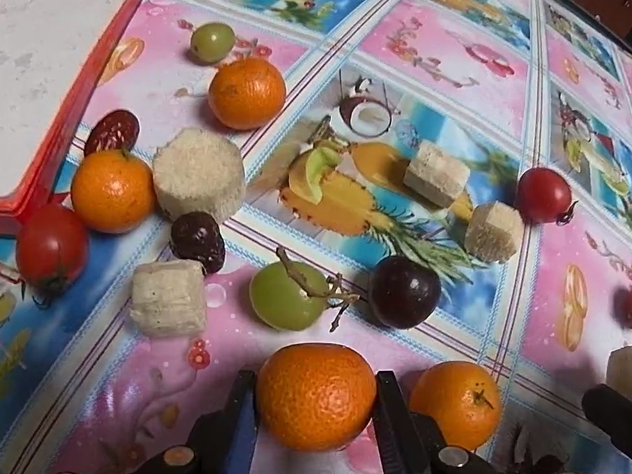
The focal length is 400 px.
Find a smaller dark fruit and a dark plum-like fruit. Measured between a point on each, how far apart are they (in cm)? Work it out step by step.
Smaller dark fruit: at (197, 239), depth: about 13.0 cm
Dark plum-like fruit: at (404, 292), depth: about 14.0 cm
Gap across the image: about 7.4 cm
Depth gap = 14.0 - 13.0 = 1.0 cm
Distance = sqrt(gap across the image^2 + depth gap^2) = sqrt(7.4^2 + 1.0^2) = 7.5 cm
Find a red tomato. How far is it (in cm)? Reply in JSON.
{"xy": [54, 236], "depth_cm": 11.5}
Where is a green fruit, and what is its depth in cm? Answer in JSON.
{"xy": [215, 38], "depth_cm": 17.9}
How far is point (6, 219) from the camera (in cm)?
11.5
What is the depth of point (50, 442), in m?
0.10
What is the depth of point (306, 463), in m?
0.13
